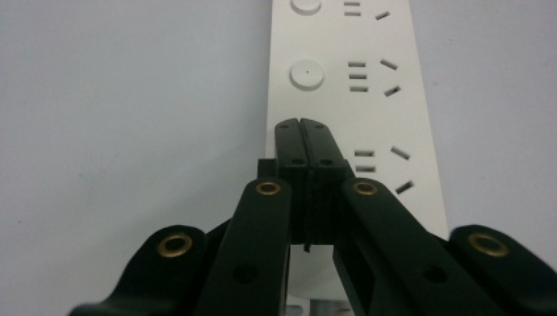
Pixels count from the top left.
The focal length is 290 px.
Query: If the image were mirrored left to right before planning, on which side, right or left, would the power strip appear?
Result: left
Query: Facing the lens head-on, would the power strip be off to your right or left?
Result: left
